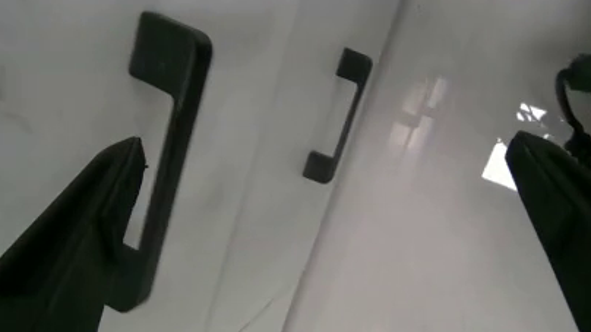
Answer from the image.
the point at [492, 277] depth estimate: 514 millimetres
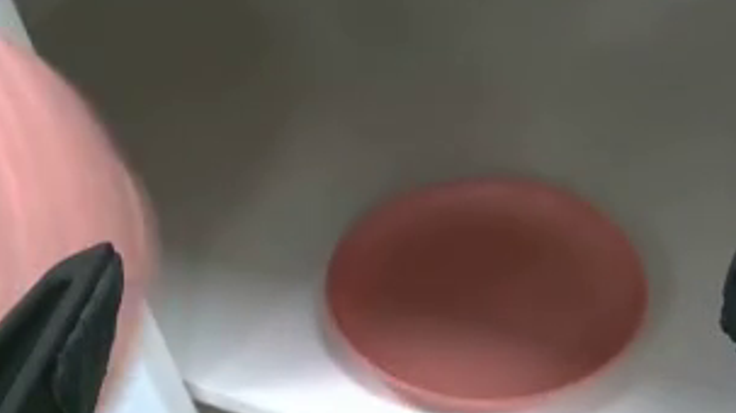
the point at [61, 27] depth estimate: 686 millimetres
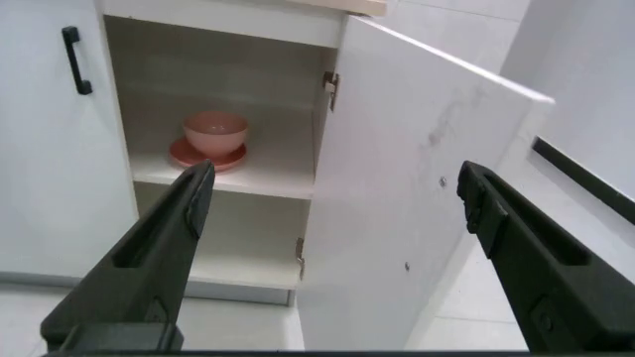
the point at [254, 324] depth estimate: 828 millimetres
